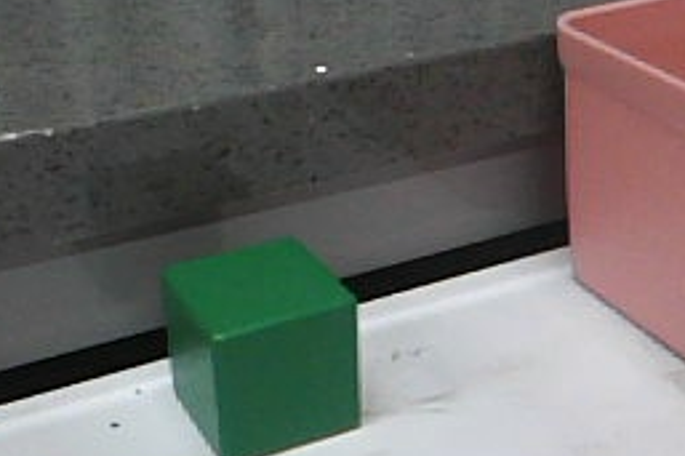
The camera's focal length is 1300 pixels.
Does a 4 inches opening suffice to grasp the green cube across its width? (Y/N) -> Y
